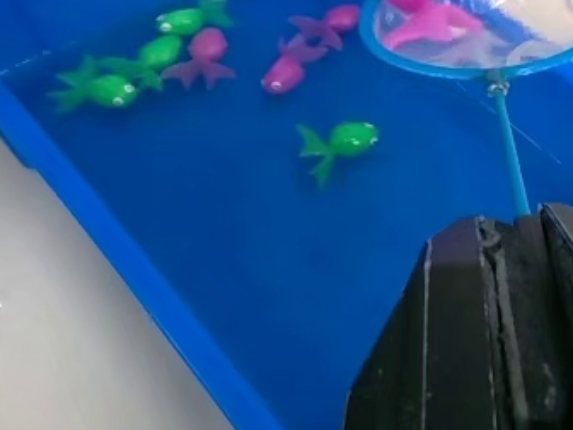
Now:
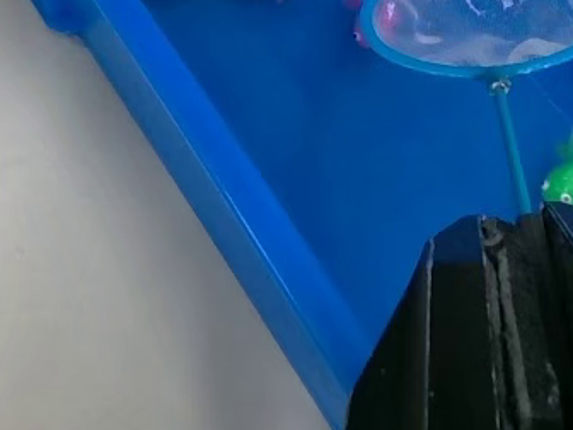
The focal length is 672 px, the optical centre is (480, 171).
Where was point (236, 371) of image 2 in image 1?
[204, 412]
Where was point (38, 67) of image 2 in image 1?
[22, 200]
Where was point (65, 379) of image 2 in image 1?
out of view
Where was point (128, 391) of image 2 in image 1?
out of view
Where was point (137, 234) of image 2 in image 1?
[117, 319]
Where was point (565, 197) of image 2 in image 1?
hidden
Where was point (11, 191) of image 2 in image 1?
[16, 304]
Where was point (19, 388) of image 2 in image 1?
out of view
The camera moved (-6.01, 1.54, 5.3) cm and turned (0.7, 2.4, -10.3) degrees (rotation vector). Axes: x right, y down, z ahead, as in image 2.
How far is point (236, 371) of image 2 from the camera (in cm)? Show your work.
Match in image 1: (204, 412)
Lens distortion: small
With the camera's turn undone = (204, 412) rotated by (-0.7, -2.4, 10.3) degrees = (129, 369)
Shift in x = 129 - 236 = -107 px
Pixels from centre = 129 - 480 = -351 px
Depth = (focal length × move right - pixels from centre × move ahead) / shift = (672 × (-6.01) - (-351) × 5.3) / (-107) = (-4038.72 - (-1860.3)) / (-107) = -2178.42 / (-107) = 20.4 cm
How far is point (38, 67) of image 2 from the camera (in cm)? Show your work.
Match in image 1: (22, 200)
Lens distortion: too large to triangulate
Depth ≈ 23.5 cm
